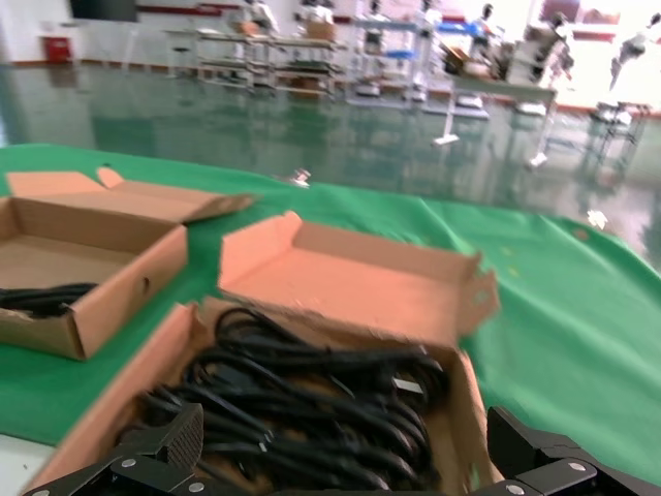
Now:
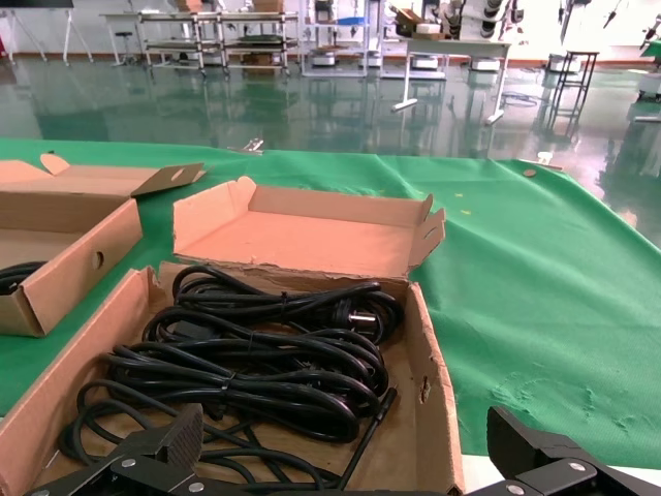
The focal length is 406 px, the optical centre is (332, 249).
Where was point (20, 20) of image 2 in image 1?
[90, 30]
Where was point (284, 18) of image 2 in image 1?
[334, 46]
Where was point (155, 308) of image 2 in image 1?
[195, 344]
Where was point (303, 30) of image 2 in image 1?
[350, 59]
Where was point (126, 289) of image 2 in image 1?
[170, 325]
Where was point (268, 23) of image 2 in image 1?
[317, 50]
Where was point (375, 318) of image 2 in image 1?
[420, 386]
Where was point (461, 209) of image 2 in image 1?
[508, 267]
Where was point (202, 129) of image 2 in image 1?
[243, 145]
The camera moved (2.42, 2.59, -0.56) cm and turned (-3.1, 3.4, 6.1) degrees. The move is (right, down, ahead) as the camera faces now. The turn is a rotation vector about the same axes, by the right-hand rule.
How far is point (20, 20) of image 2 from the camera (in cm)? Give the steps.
Same point in image 1: (90, 30)
Lens distortion: small
With the camera's turn undone = (90, 30) rotated by (3.1, -3.4, -6.1) degrees = (23, 22)
Disparity in x = 23 − 20 = 3 px, too small to triangulate
Depth by eye ≈ 524.3 cm
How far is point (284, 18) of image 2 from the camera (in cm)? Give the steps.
Same point in image 1: (334, 46)
Lens distortion: small
With the camera's turn undone = (334, 46) rotated by (3.1, -3.4, -6.1) degrees = (286, 19)
Disparity in x = 286 − 284 = 2 px, too small to triangulate
Depth by eye ≈ 448.3 cm
